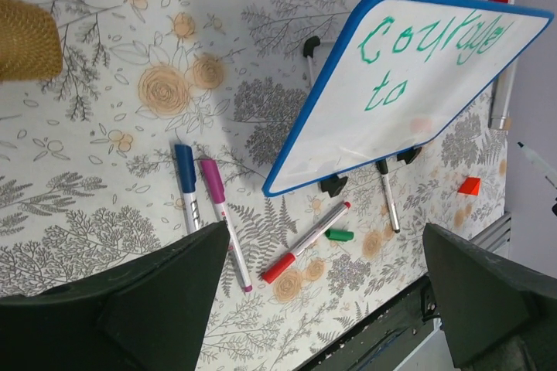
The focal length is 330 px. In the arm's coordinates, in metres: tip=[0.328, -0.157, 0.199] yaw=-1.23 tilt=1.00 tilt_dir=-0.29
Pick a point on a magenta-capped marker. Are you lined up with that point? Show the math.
Magenta-capped marker: at (210, 168)
Spot straight below the gripper: (182, 190)
Error right in the image ≈ 0.023 m
Error up in the image ≈ 0.017 m
Image right, in the arm's axes = (cos(yaw), sin(yaw)) = (cos(-1.23), sin(-1.23)) = (0.334, -0.942)
Image up, in the arm's axes = (-sin(yaw), cos(yaw)) = (0.942, 0.334)
Move = error right × image right + error up × image up = 0.023 × (0.334, -0.942) + 0.017 × (0.942, 0.334) = (0.024, -0.016) m
Target = tip + move = (0.328, -0.157) + (0.024, -0.016) = (0.352, -0.173) m
Distance to move = √(0.024² + (-0.016)²) = 0.029 m
Lined up (within 0.02 m)? 0.029 ≥ 0.02, so no
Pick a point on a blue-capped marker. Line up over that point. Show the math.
Blue-capped marker: at (182, 150)
Spot straight below the gripper: (182, 190)
Error right in the image ≈ 0.000 m
Error up in the image ≈ 0.034 m
Image right, in the arm's axes = (cos(yaw), sin(yaw)) = (cos(-1.23), sin(-1.23)) = (0.334, -0.942)
Image up, in the arm's axes = (-sin(yaw), cos(yaw)) = (0.942, 0.334)
Move = error right × image right + error up × image up = 0.000 × (0.334, -0.942) + 0.034 × (0.942, 0.334) = (0.032, 0.011) m
Target = tip + move = (0.328, -0.157) + (0.032, 0.011) = (0.360, -0.146) m
Distance to move = √(0.032² + 0.011²) = 0.034 m
Lined up before the move (within 0.02 m)? 0.034 ≥ 0.02, so no
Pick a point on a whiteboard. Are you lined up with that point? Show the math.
Whiteboard: at (422, 52)
Spot straight below the gripper: (182, 190)
Error right in the image ≈ 0.130 m
Error up in the image ≈ 0.108 m
Image right, in the arm's axes = (cos(yaw), sin(yaw)) = (cos(-1.23), sin(-1.23)) = (0.334, -0.942)
Image up, in the arm's axes = (-sin(yaw), cos(yaw)) = (0.942, 0.334)
Move = error right × image right + error up × image up = 0.130 × (0.334, -0.942) + 0.108 × (0.942, 0.334) = (0.145, -0.086) m
Target = tip + move = (0.328, -0.157) + (0.145, -0.086) = (0.473, -0.243) m
Distance to move = √(0.145² + (-0.086)²) = 0.169 m
Lined up (within 0.02 m)? 0.169 ≥ 0.02, so no
